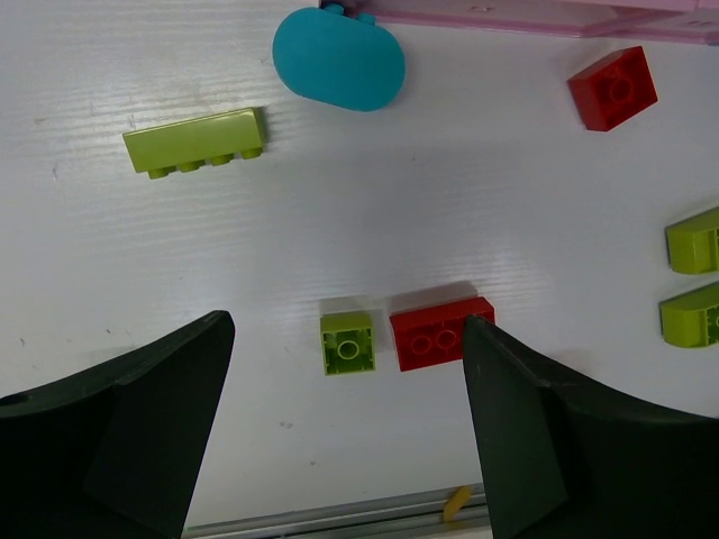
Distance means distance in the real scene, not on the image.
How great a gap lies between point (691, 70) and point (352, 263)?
22.9 cm

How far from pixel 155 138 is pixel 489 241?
0.649 ft

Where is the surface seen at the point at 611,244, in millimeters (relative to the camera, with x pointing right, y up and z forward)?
(167, 19, 289)

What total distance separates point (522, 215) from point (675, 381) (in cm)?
19.5

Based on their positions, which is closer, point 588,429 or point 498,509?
point 588,429

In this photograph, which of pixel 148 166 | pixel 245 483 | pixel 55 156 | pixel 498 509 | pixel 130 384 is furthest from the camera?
pixel 245 483

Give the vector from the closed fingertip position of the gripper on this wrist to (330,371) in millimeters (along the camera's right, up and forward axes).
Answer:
(-12, -44, 127)

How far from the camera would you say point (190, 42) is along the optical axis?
0.734 feet

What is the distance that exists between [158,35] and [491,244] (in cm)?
22.0

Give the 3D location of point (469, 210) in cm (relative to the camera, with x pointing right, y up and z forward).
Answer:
(6.7, 3.9, 27.1)

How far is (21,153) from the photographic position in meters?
0.233

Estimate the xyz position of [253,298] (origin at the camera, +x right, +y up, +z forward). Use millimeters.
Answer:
(-66, -15, 276)

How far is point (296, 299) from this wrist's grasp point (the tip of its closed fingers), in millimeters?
134

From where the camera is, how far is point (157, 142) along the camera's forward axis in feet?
0.688

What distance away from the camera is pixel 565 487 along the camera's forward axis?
0.232 feet

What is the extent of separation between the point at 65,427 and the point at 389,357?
245 millimetres

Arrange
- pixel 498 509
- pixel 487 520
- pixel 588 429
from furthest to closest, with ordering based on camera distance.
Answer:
pixel 487 520 → pixel 498 509 → pixel 588 429

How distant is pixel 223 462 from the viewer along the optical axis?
12.49 inches

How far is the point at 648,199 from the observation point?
11.07 inches

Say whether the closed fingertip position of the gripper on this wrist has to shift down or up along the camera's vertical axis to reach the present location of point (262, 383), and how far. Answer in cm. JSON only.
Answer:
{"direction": "down", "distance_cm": 5.8}

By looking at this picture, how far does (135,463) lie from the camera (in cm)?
8.7

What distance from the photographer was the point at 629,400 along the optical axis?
7.8 centimetres

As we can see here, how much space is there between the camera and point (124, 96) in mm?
229

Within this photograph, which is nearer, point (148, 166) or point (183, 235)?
point (148, 166)

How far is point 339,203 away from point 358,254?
1.33 inches

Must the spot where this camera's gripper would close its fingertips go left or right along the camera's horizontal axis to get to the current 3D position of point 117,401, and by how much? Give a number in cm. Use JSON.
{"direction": "left", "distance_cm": 3.9}

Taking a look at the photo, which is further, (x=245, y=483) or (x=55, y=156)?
(x=245, y=483)
